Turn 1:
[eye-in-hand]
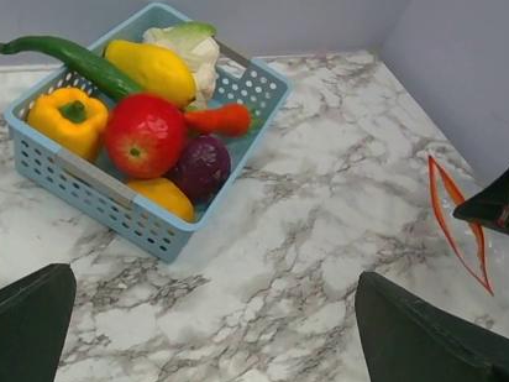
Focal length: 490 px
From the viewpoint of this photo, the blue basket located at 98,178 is 17 inches away.
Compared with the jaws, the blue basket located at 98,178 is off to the left.
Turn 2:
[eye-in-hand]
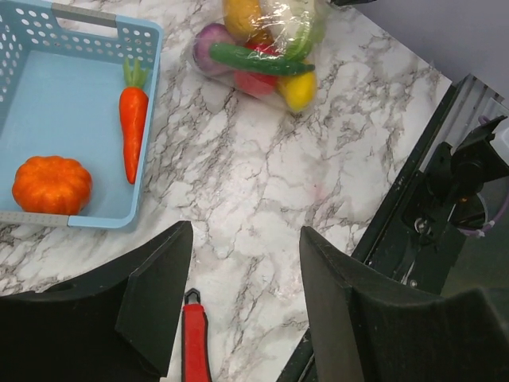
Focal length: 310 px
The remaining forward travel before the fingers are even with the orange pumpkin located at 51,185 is 6 inches.
